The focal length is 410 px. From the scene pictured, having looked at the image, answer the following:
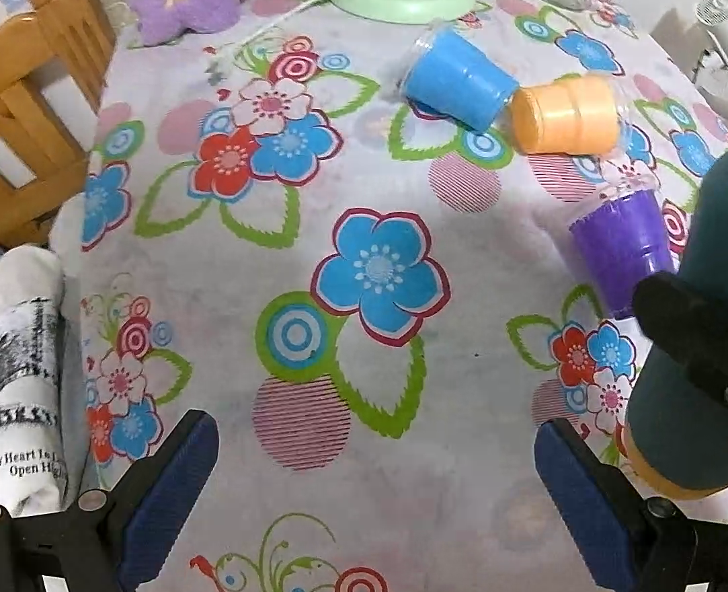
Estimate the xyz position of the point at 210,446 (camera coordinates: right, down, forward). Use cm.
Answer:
(-4.4, 4.3, 10.7)

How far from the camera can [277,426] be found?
0.761ft

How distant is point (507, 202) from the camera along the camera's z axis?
28.7 cm

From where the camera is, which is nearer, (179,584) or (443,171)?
(179,584)

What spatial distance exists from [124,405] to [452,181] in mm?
278

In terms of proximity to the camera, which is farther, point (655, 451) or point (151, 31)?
point (151, 31)

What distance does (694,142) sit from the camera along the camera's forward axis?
0.325m

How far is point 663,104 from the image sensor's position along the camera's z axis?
1.130 ft

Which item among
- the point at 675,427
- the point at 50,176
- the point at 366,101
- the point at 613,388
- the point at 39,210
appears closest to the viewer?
the point at 675,427

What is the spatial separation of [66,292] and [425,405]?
475 millimetres

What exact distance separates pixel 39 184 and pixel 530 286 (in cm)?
73.6

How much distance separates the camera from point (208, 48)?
0.357 meters

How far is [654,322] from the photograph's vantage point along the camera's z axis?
85 millimetres

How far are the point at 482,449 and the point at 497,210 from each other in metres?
0.165

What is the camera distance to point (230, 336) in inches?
9.88

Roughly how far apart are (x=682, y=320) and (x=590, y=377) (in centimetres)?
18.8

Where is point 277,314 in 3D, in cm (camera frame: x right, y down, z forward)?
(-5.4, 1.2, 25.6)

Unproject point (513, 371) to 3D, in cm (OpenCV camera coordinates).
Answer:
(9.3, 4.7, 24.3)

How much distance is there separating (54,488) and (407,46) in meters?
0.553

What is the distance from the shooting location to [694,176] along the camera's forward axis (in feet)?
1.005

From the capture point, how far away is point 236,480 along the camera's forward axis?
21.9 cm

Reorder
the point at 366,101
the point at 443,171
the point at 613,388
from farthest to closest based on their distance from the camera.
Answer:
the point at 366,101
the point at 443,171
the point at 613,388
